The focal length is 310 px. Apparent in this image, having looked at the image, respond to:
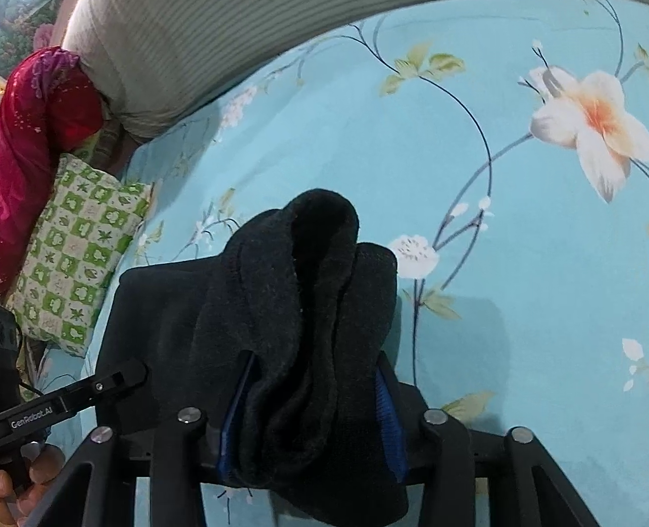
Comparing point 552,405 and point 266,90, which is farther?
point 266,90

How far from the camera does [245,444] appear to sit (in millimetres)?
76

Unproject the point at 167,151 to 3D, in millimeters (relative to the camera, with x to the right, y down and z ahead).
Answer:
(-278, -204, 467)

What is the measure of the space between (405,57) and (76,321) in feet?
1.926

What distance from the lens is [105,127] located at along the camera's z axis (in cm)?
50.3

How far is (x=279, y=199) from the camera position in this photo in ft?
0.853

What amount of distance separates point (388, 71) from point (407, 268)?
172 millimetres

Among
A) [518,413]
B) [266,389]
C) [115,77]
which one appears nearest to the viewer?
[266,389]

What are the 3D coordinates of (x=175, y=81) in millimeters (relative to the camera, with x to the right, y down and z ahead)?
(-237, -301, 389)

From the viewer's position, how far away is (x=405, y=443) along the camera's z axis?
6.7 cm

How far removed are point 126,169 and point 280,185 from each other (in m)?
0.514

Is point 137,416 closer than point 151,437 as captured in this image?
No

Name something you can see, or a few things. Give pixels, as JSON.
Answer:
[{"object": "red sparkly cloth", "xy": [26, 127]}]

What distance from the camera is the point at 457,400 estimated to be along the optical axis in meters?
0.133

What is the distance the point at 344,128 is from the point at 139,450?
0.250 m

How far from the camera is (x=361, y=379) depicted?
0.103m

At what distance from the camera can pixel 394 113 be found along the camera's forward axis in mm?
214

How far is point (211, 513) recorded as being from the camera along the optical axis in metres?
0.169
